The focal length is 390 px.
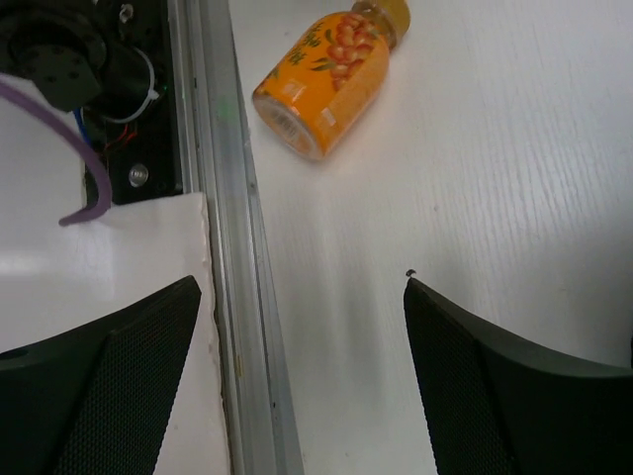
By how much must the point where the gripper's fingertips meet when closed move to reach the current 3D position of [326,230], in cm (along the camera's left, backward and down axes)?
(-1.4, -14.8, -2.7)

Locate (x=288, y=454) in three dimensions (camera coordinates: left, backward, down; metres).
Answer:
(0.022, -0.299, 0.164)

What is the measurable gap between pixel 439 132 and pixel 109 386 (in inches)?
10.20

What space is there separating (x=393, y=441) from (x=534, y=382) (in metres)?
0.246

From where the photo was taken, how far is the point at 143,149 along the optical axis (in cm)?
33.7

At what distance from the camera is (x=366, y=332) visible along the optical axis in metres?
0.286

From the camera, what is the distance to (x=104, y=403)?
0.279 feet

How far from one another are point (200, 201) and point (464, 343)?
0.895ft

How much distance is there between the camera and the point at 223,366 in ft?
1.048

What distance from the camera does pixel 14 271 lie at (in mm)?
380

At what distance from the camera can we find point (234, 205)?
32.5 cm

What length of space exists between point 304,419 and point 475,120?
0.253 meters

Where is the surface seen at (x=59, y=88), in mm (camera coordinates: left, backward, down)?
(170, -254, -103)

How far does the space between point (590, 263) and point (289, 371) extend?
223 mm

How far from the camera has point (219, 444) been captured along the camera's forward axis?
0.309 meters

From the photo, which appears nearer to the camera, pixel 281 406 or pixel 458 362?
pixel 458 362

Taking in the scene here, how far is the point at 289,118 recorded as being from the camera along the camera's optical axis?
0.246m

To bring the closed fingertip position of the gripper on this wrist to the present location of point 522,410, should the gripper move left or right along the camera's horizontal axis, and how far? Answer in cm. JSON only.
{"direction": "right", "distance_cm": 4.2}

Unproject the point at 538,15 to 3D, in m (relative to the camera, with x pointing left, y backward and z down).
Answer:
(-0.152, -0.262, -0.156)

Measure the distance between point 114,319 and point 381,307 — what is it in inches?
8.26

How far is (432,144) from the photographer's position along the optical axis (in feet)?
0.913

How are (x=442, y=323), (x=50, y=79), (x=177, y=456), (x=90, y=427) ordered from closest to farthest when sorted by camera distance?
(x=90, y=427), (x=442, y=323), (x=50, y=79), (x=177, y=456)

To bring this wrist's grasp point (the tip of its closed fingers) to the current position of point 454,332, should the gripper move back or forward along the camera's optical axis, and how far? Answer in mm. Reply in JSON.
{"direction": "back", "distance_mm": 51}

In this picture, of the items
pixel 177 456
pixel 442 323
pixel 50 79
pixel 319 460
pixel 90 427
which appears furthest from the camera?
pixel 177 456

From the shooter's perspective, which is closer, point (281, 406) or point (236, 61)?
point (281, 406)

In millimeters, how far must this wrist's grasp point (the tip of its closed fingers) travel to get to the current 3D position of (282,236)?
161

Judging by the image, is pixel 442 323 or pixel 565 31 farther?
pixel 565 31
